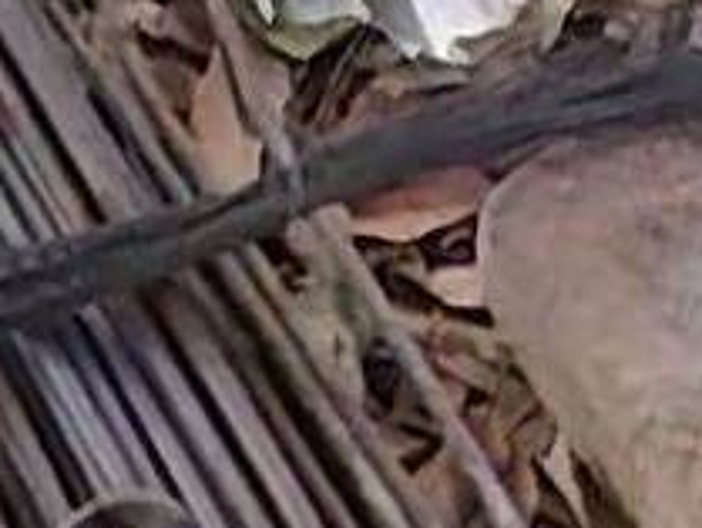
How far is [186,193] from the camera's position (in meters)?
0.76

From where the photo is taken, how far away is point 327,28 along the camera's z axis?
0.81m

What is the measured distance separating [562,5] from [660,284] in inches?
7.65

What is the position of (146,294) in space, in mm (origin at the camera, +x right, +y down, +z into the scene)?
(-69, 10, 700)

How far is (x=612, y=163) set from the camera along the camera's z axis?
0.74 m

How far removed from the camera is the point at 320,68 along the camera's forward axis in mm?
808

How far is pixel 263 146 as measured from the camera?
76.5cm

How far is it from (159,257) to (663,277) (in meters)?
0.17

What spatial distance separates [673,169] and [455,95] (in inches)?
4.24

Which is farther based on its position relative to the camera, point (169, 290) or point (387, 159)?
point (387, 159)

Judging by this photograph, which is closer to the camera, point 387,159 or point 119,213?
point 119,213

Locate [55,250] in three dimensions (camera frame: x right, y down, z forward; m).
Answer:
(-0.102, -0.005, 0.712)

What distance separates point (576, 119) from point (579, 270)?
64mm

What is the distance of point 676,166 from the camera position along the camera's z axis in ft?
2.39

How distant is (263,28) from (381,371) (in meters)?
0.15

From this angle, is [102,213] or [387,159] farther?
[387,159]

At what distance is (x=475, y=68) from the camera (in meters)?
0.80

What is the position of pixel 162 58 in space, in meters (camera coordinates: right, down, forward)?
(-0.075, -0.081, 0.820)

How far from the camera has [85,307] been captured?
0.70 meters

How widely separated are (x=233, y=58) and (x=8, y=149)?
107 millimetres

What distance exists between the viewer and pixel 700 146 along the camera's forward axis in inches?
28.70
